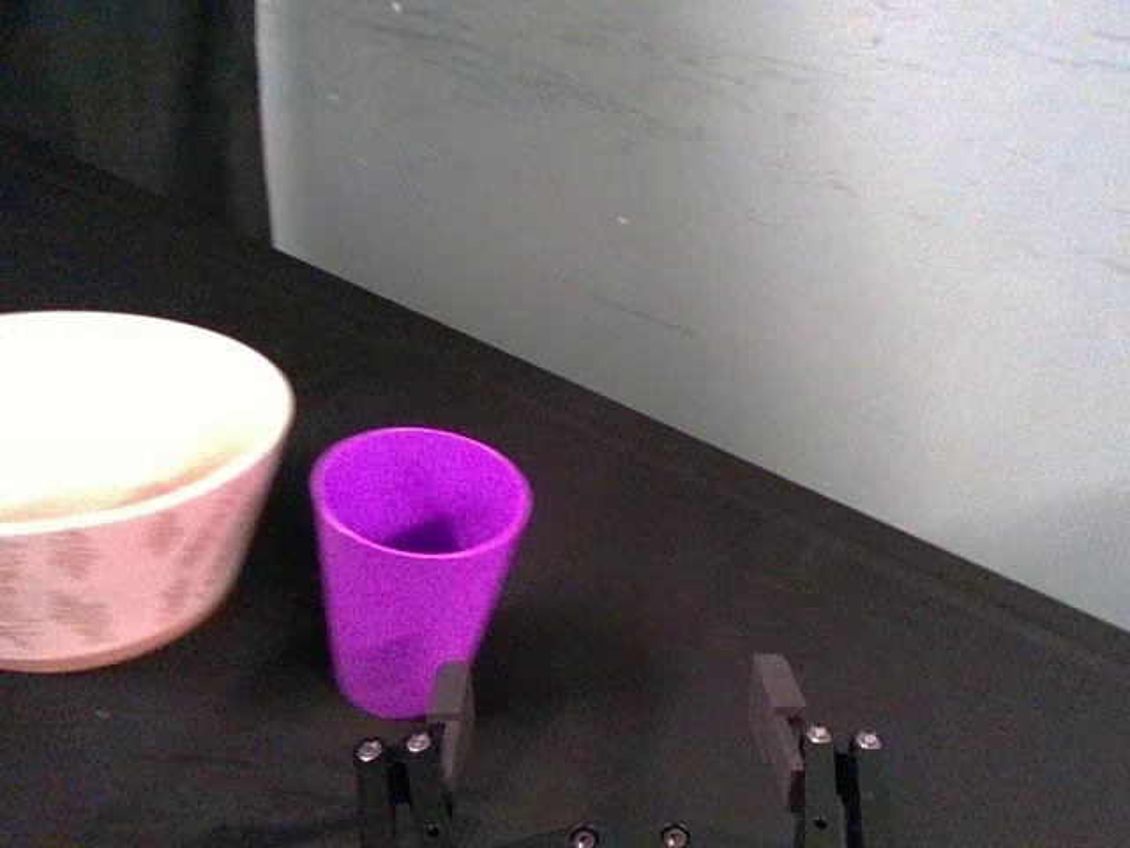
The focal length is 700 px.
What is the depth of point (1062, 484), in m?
0.62
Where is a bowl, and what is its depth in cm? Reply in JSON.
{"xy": [143, 424], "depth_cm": 28.1}
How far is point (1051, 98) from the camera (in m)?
0.53
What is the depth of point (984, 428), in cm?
63.6
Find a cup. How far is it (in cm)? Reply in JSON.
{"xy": [421, 511], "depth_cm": 24.7}
